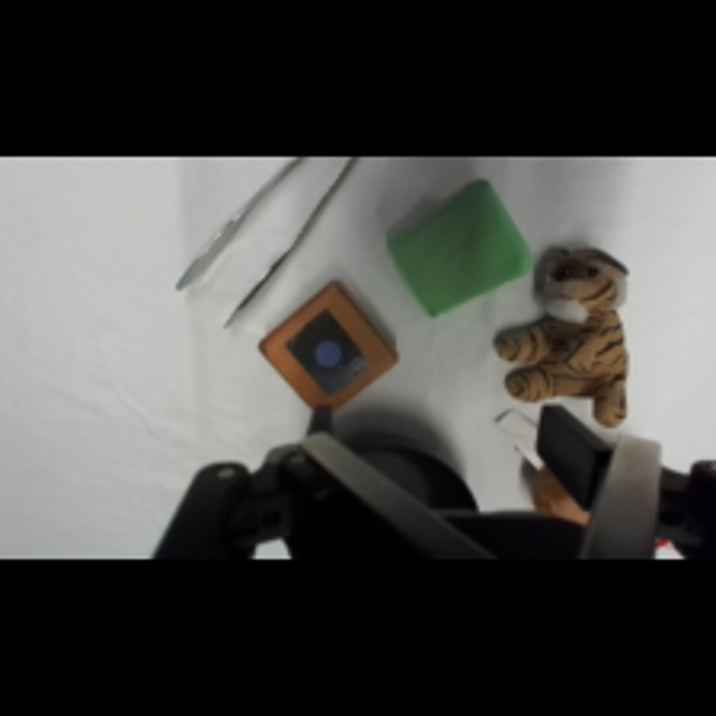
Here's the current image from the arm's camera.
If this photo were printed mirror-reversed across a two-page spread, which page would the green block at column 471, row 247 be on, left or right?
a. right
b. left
b
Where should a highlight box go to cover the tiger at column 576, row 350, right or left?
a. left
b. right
b
